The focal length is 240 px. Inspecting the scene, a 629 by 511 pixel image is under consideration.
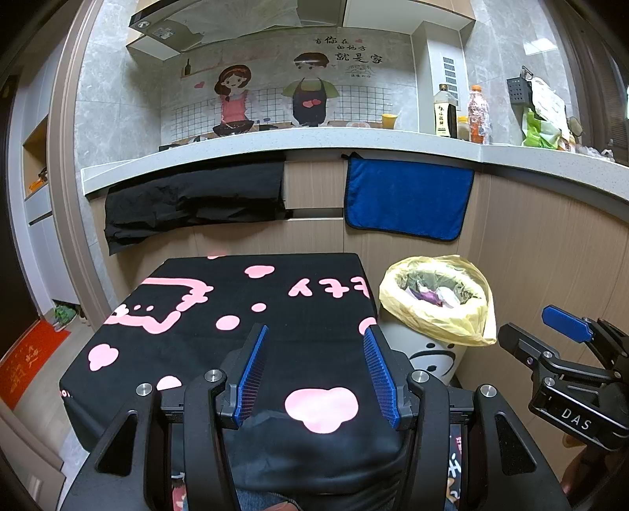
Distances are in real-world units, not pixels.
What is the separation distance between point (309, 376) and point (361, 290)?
22.7cm

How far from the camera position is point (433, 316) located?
37.8 centimetres

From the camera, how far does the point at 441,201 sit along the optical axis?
1.909ft

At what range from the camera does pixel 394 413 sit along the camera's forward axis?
0.215 ft

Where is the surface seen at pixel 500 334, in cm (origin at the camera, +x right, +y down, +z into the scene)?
(13.0, 4.8, 12.9)

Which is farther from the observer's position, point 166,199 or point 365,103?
point 365,103

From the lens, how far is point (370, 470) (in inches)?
6.89

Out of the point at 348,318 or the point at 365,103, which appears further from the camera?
the point at 365,103

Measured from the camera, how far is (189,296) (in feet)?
1.575

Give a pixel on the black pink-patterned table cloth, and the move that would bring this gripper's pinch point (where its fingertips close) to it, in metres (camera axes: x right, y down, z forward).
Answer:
(236, 315), offset (-0.146, 0.056, 0.294)

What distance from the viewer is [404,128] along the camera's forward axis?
3.215 feet

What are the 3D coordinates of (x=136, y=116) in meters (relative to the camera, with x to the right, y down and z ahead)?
(-0.858, -0.712, 0.747)

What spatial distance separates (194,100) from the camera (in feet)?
3.007

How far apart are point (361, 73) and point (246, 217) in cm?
92.3

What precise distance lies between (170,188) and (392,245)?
0.642 metres

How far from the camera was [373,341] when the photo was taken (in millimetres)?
107

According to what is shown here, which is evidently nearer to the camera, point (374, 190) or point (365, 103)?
point (374, 190)

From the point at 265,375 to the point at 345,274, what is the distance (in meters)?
0.303
